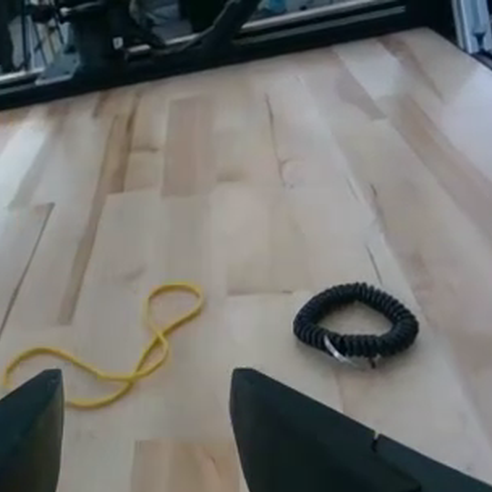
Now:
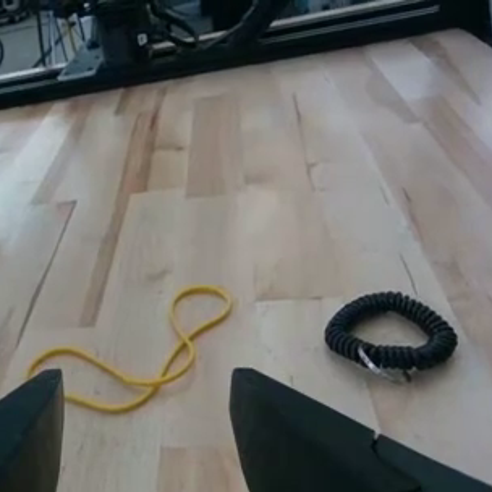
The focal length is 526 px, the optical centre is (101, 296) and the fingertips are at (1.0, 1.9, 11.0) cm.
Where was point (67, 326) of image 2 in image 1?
[44, 325]
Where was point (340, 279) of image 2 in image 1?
[309, 272]
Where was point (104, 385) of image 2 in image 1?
[81, 382]
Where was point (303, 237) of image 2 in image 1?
[273, 232]
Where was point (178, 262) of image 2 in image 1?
[153, 261]
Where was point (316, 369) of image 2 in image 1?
[285, 360]
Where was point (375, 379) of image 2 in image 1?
[341, 367]
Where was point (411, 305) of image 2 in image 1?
[376, 295]
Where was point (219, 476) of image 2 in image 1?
[191, 468]
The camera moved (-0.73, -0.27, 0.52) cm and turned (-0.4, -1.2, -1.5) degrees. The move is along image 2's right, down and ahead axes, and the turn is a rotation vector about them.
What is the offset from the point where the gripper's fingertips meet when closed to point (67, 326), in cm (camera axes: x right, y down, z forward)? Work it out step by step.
In image 1: (44, 325)
Lens distortion: small, but there's too little parallax to triangulate reliably
Depth ~ 30.5 cm
Right of the camera = (x - centre x) * depth / focal length = (67 - 101) * 30.5 / 526 = -2.0 cm
Down from the camera = (y - centre y) * depth / focal length = (326 - 296) * 30.5 / 526 = 1.7 cm
From the fingertips = (right, down, depth) - fingertips = (-2.0, 1.7, 30.5) - (1.0, 1.9, 11.0) = (-3.0, -0.2, 19.5) cm
If I closed now, would that point be between the fingertips? no
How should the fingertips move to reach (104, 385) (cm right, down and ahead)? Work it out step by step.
In image 1: (81, 382)
Lens distortion: small
Without the rotation = (81, 382) rotated by (0.4, 1.2, 1.5) degrees = (90, 378)
Shift in x = 90 - 104 = -14 px
Pixels from centre = 90 - 101 = -11 px
Depth = (focal length * move right - pixels from centre * move ahead) / shift = (526 * (-0.73) - (-11) * 0.52) / (-14) = (-383.98 - (-5.72)) / (-14) = -378.26 / (-14) = 27.0 cm
Right of the camera = (x - centre x) * depth / focal length = (104 - 101) * 27.0 / 526 = 0.2 cm
Down from the camera = (y - centre y) * depth / focal length = (385 - 296) * 27.0 / 526 = 4.6 cm
From the fingertips = (right, down, depth) - fingertips = (0.2, 4.6, 27.0) - (1.0, 1.9, 11.0) = (-0.8, 2.7, 16.0) cm
If I closed now, would that point be between the fingertips? no
